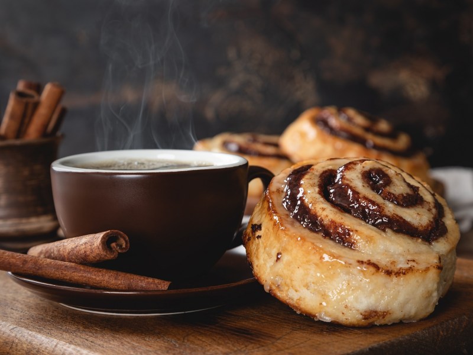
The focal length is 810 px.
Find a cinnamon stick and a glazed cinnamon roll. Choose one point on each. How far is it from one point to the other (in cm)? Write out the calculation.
Cinnamon stick: pixel (84, 247), depth ~ 38.8 cm
Glazed cinnamon roll: pixel (353, 242), depth ~ 36.8 cm
Offset in the image plane ~ 12.5 cm
Depth offset = 38.8 - 36.8 = 2.0 cm
Total distance = sqrt(offset in the image plane**2 + depth offset**2) = sqrt(12.5**2 + 2.0**2) = 12.7 cm
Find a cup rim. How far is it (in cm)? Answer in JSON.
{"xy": [148, 154], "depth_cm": 46.4}
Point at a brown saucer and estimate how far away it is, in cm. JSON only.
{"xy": [157, 303], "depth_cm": 36.4}
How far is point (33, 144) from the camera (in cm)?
53.3
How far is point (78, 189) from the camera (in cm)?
39.7
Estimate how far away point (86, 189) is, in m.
0.394
